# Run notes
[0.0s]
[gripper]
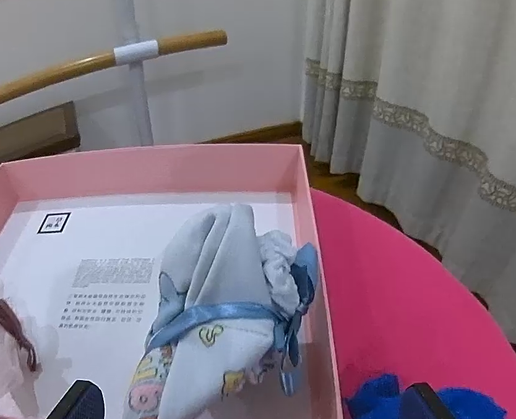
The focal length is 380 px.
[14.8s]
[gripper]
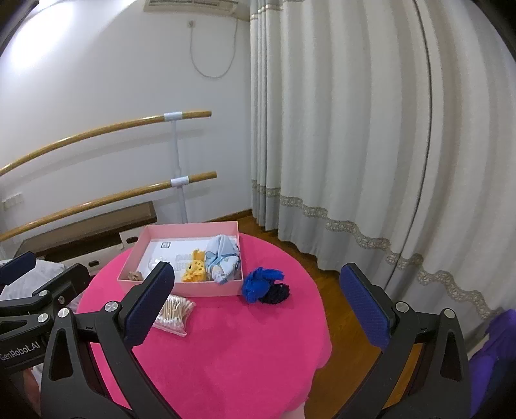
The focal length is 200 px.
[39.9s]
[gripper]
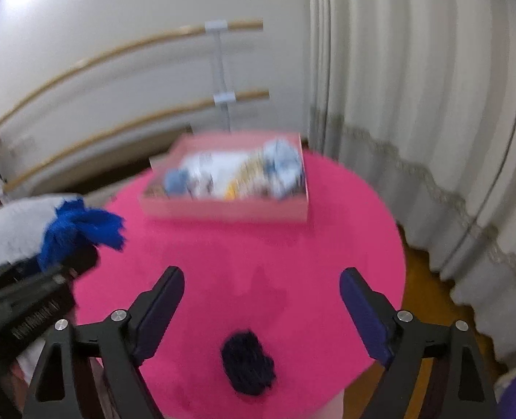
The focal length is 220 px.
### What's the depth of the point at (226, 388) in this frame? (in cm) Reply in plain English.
The camera is 16.3 cm from the point at (226, 388).

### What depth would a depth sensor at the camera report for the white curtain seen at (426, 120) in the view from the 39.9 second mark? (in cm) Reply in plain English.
It's about 73.2 cm away.

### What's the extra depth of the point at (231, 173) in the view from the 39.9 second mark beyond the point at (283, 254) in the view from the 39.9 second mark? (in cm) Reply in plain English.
Around 15.0 cm, I think.

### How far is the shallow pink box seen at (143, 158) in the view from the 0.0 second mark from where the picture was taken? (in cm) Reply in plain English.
Depth: 31.1 cm.

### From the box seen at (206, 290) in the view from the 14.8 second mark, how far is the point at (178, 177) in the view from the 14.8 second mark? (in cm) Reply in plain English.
The distance is about 109.2 cm.

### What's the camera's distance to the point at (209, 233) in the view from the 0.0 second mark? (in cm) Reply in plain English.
The depth is 17.0 cm.

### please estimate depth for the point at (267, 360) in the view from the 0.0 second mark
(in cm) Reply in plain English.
The camera is 15.2 cm from the point at (267, 360) in the view from the 0.0 second mark.

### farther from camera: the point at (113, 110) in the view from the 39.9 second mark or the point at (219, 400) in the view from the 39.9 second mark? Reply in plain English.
The point at (113, 110) in the view from the 39.9 second mark, it's more distant.

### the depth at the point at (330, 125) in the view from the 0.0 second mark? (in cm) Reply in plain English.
The camera is 139.8 cm from the point at (330, 125) in the view from the 0.0 second mark.

